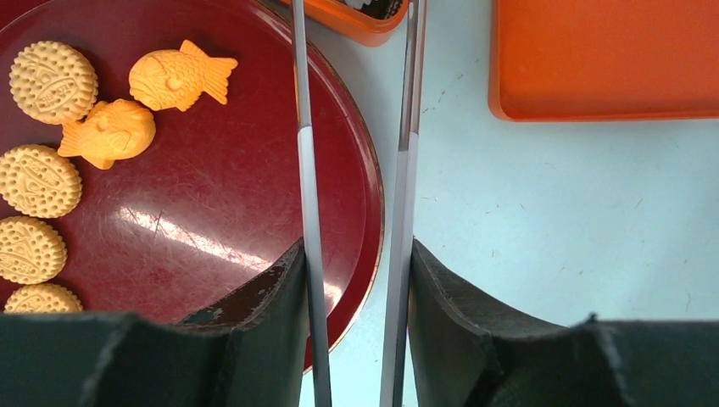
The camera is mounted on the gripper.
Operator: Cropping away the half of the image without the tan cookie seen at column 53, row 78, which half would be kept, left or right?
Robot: Left
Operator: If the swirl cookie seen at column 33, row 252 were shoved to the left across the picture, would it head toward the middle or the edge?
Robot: The edge
